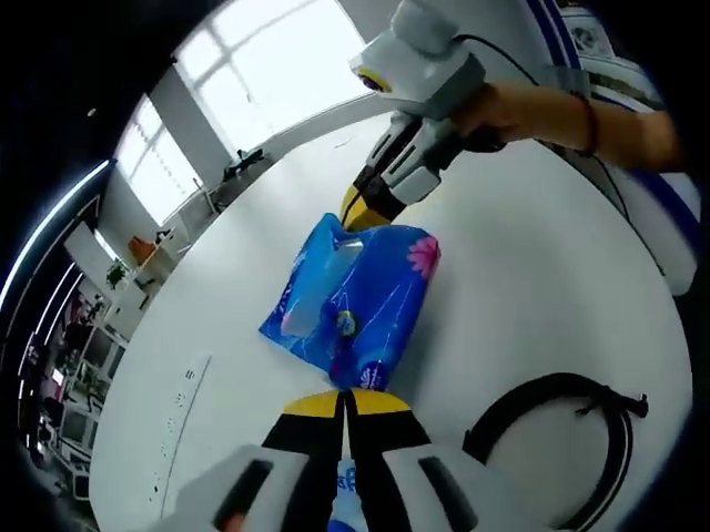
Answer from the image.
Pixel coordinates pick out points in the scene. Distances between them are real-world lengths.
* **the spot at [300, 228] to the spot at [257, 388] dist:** 0.292 m
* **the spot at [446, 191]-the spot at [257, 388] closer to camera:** The spot at [257, 388]
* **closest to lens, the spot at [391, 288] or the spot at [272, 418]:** The spot at [391, 288]
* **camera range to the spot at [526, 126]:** 0.105 m
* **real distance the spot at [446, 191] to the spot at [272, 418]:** 0.357 m
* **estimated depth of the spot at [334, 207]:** 0.419 m
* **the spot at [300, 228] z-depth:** 0.418 m
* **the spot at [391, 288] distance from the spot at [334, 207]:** 0.319 m
